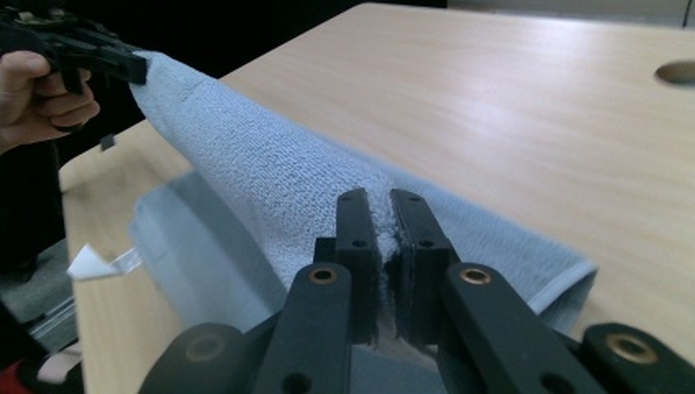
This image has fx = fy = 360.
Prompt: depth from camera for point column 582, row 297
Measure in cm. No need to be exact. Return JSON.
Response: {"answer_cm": 20}

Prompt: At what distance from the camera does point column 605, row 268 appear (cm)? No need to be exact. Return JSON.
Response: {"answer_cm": 21}

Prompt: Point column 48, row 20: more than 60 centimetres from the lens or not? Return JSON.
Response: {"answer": false}

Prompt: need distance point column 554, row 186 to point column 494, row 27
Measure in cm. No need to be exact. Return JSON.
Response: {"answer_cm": 30}

